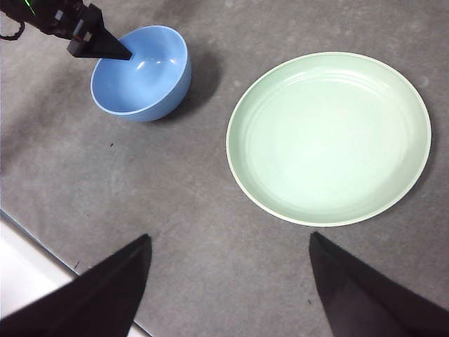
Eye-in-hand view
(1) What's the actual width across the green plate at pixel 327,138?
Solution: Approximately 19.7 centimetres.
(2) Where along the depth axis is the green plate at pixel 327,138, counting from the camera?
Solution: Approximately 34.2 centimetres.
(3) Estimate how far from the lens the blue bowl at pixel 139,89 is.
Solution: Approximately 44.1 centimetres.
